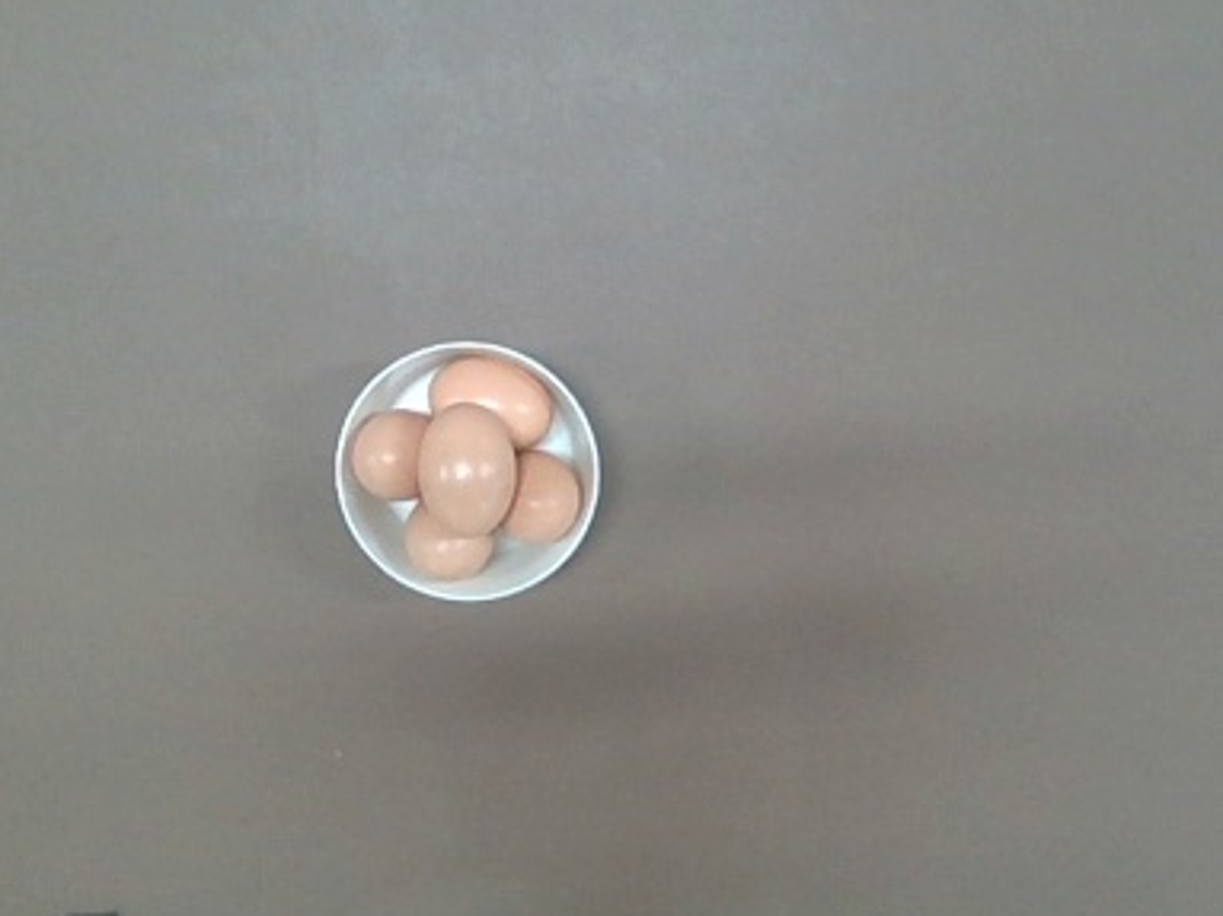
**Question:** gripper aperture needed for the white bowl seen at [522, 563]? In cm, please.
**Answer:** 11.9 cm

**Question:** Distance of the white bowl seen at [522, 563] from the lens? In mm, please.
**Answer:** 569 mm

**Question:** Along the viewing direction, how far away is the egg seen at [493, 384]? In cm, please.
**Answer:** 55.1 cm

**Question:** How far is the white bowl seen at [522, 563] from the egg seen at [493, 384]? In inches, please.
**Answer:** 3.3 in

